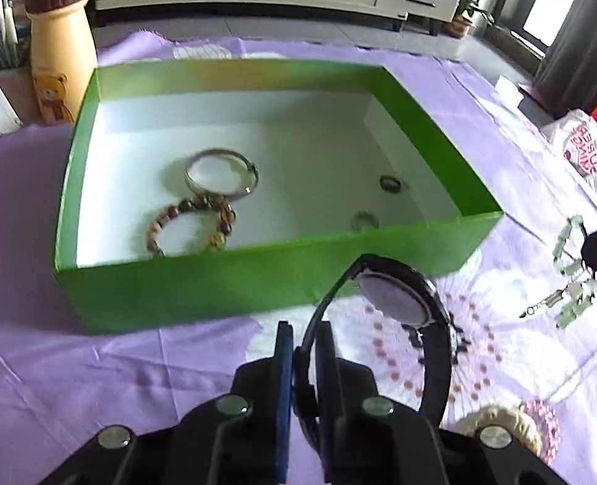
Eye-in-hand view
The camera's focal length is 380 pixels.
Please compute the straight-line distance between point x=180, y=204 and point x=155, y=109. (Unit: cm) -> 11.0 centimeters
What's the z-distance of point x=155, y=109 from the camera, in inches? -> 12.4 inches
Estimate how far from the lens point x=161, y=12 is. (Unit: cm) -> 151.8 centimeters
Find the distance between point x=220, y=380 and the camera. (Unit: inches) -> 8.2 inches
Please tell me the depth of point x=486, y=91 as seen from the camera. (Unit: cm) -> 56.9 centimeters
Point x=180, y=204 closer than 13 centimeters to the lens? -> no
